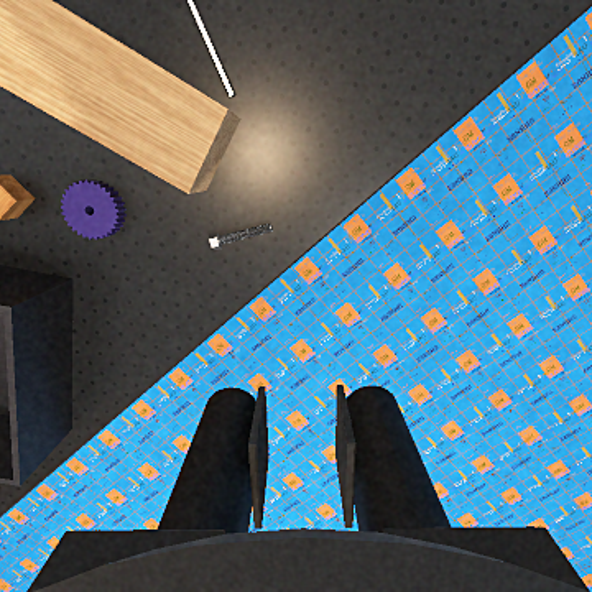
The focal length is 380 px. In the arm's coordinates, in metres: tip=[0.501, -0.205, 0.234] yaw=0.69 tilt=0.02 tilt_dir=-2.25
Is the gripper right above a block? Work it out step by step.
Block: at (104, 91)
Spot straight below the gripper: (304, 247)
Offset right in the image ~ -0.127 m
Offset up in the image ~ 0.115 m
Image right, in the arm's axes = (cos(yaw), sin(yaw)) = (cos(0.69), sin(0.69)) = (0.771, 0.637)
Image up, in the arm's axes = (-sin(yaw), cos(yaw)) = (-0.637, 0.771)
Move = offset right * image right + offset up * image up = -0.127 * (0.771, 0.637) + 0.115 * (-0.637, 0.771) = (-0.171, 0.008) m
New position = tip + move = (0.501, -0.205) + (-0.171, 0.008) = (0.330, -0.197) m
Length of the move = sqrt((-0.171)**2 + 0.008**2) = 0.171 m
Lined up (within 0.02 m)? 0.171 >= 0.02, so no
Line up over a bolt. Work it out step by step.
Bolt: at (237, 235)
Spot straight below the gripper: (304, 247)
Offset right in the image ~ -0.055 m
Offset up in the image ~ 0.013 m
Image right, in the arm's axes = (cos(yaw), sin(yaw)) = (cos(0.69), sin(0.69)) = (0.771, 0.637)
Image up, in the arm's axes = (-sin(yaw), cos(yaw)) = (-0.637, 0.771)
Move = offset right * image right + offset up * image up = -0.055 * (0.771, 0.637) + 0.013 * (-0.637, 0.771) = (-0.051, -0.025) m
New position = tip + move = (0.501, -0.205) + (-0.051, -0.025) = (0.450, -0.230) m
Length of the move = sqrt((-0.051)**2 + (-0.025)**2) = 0.057 m
Lined up already (within 0.02 m)? 0.057 >= 0.02, so no
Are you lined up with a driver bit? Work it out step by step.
Driver bit: at (211, 48)
Spot straight below the gripper: (304, 247)
Offset right in the image ~ -0.065 m
Offset up in the image ~ 0.149 m
Image right, in the arm's axes = (cos(yaw), sin(yaw)) = (cos(0.69), sin(0.69)) = (0.771, 0.637)
Image up, in the arm's axes = (-sin(yaw), cos(yaw)) = (-0.637, 0.771)
Move = offset right * image right + offset up * image up = -0.065 * (0.771, 0.637) + 0.149 * (-0.637, 0.771) = (-0.145, 0.073) m
New position = tip + move = (0.501, -0.205) + (-0.145, 0.073) = (0.356, -0.132) m
Length of the move = sqrt((-0.145)**2 + 0.073**2) = 0.162 m
Lined up (within 0.02 m)? 0.162 >= 0.02, so no
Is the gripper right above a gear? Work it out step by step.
Gear: at (92, 209)
Spot straight below the gripper: (304, 247)
Offset right in the image ~ -0.177 m
Offset up in the image ~ 0.036 m
Image right, in the arm's axes = (cos(yaw), sin(yaw)) = (cos(0.69), sin(0.69)) = (0.771, 0.637)
Image up, in the arm's axes = (-sin(yaw), cos(yaw)) = (-0.637, 0.771)
Move = offset right * image right + offset up * image up = -0.177 * (0.771, 0.637) + 0.036 * (-0.637, 0.771) = (-0.159, -0.085) m
New position = tip + move = (0.501, -0.205) + (-0.159, -0.085) = (0.342, -0.290) m
Length of the move = sqrt((-0.159)**2 + (-0.085)**2) = 0.180 m
Lined up (within 0.02 m)? 0.180 >= 0.02, so no
